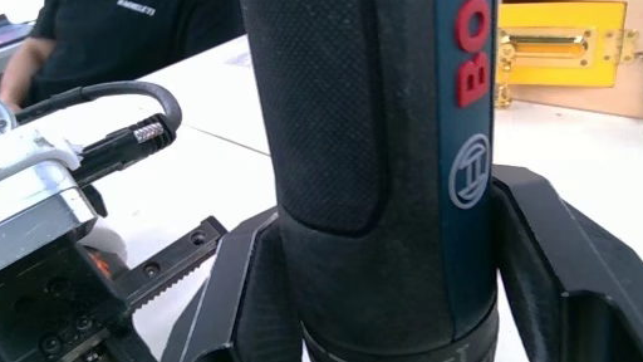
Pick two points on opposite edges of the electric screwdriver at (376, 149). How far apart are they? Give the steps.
True span ≈ 3.1 cm
Endpoints: (270, 149), (491, 149)
Apparent span = 491 - 270 = 221 px
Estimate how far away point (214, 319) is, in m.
0.07
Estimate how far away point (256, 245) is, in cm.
7.9
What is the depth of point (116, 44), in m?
0.89
